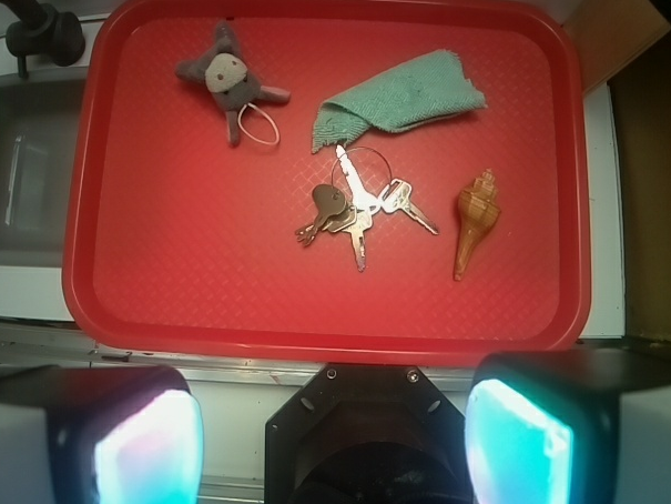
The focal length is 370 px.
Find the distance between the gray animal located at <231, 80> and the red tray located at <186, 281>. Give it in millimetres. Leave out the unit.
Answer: 161
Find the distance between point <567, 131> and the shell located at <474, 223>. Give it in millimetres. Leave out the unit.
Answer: 120
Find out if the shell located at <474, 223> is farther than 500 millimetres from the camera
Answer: no
